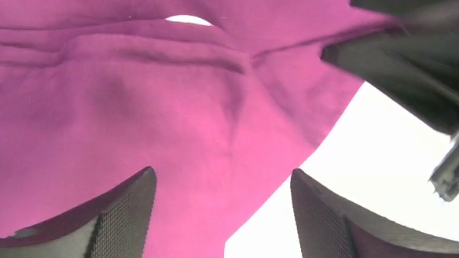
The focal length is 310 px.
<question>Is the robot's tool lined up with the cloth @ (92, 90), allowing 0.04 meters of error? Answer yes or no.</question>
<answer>no</answer>
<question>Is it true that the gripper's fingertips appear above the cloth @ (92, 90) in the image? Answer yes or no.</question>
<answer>no</answer>
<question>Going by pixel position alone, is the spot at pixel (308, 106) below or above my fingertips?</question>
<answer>above</answer>
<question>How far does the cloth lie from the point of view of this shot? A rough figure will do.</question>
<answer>approximately 0.22 meters</answer>
